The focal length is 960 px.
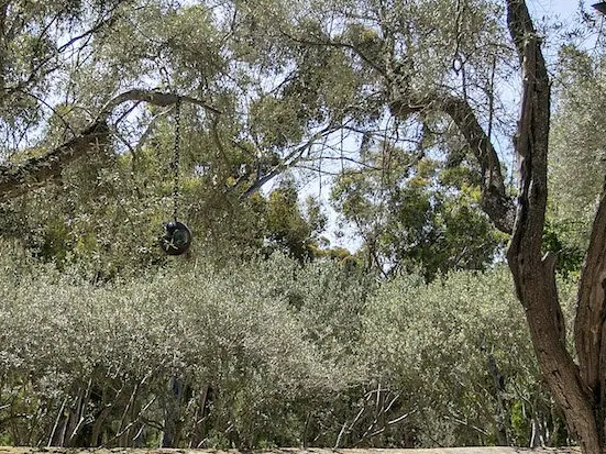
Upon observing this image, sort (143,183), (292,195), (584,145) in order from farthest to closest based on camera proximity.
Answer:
(292,195) → (584,145) → (143,183)

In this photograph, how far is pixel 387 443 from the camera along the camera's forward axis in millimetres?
16973

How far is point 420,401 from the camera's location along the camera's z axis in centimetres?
1612

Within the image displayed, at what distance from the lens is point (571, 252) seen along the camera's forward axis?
20.8m

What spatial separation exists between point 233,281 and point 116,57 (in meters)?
4.64

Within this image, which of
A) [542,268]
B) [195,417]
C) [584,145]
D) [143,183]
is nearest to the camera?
[542,268]

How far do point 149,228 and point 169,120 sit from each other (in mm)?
1427

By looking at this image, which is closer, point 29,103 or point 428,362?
point 29,103

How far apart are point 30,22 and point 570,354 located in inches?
192

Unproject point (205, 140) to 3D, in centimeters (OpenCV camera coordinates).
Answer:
(-106, -93, 1033)

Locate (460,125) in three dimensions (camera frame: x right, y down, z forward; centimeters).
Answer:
(105, -67, 668)

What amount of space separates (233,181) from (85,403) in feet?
14.1

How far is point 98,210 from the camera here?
340 inches

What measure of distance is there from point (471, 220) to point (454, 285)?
915 centimetres

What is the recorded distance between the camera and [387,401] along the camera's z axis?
16.6m

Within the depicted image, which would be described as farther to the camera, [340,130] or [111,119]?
[340,130]

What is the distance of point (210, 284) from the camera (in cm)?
1228

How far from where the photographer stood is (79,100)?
866 cm

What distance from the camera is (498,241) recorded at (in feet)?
76.7

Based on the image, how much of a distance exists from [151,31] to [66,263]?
18.8 feet

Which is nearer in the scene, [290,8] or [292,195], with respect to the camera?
[290,8]

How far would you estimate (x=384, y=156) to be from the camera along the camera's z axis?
828 centimetres

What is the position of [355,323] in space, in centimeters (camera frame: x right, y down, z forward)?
(84, 158, 1572)
